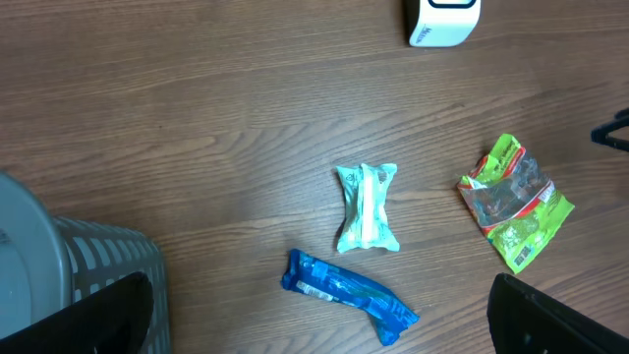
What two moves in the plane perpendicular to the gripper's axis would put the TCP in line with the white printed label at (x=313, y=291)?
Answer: left: 0.4 centimeters, down: 23.3 centimeters
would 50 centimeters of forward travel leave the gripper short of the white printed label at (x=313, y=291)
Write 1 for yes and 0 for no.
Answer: 0
